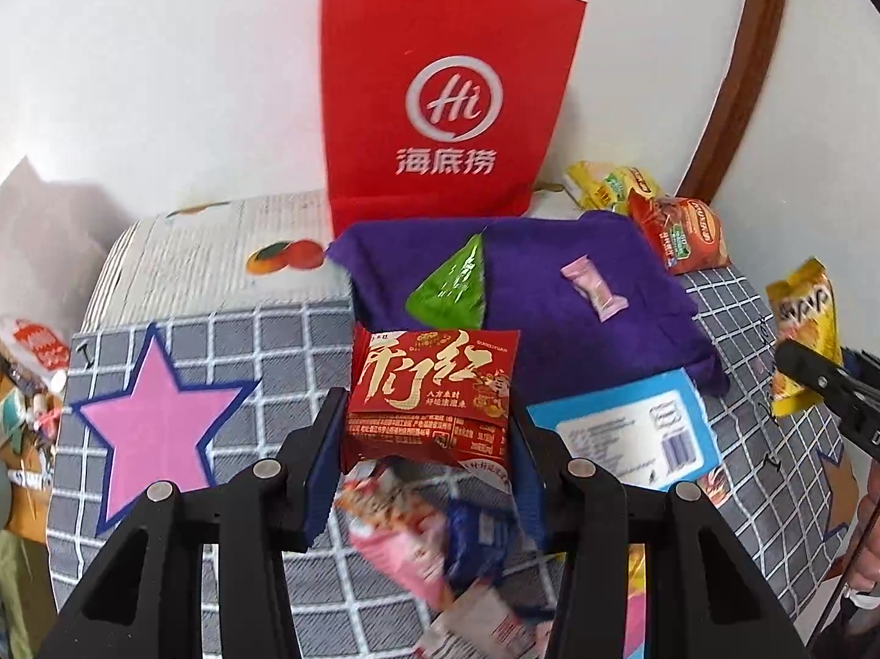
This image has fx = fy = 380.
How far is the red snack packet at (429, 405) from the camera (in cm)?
10.8
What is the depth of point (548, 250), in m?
0.39
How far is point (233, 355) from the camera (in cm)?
27.6
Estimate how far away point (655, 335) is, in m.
0.33
